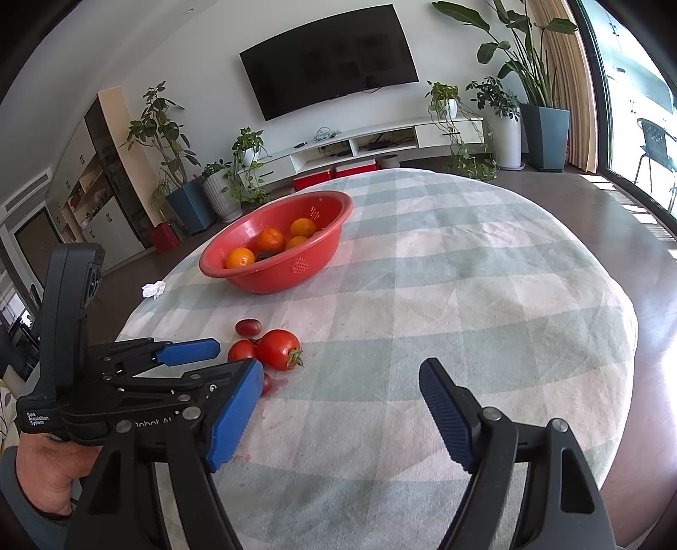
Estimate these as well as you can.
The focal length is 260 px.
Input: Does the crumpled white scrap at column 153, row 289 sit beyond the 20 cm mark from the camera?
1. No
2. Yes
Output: 2
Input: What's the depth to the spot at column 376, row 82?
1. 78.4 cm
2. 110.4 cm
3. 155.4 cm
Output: 3
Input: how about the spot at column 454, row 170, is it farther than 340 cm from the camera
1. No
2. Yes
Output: 1
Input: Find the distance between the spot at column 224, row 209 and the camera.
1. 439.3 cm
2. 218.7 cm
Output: 2
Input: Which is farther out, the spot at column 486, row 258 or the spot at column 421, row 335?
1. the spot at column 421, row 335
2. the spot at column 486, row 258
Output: 2
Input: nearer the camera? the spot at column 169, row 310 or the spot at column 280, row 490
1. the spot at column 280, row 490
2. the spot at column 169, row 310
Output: 1
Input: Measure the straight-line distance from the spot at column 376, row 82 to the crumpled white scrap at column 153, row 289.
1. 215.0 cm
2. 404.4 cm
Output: 1
